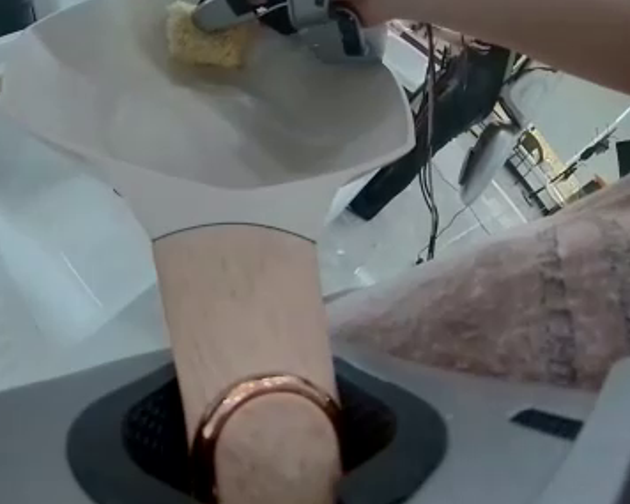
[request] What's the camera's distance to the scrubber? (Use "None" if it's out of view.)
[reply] approx. 195 millimetres
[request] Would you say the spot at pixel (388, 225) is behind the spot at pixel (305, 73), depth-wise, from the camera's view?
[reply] yes
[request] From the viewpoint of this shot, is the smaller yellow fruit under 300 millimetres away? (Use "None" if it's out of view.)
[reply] None
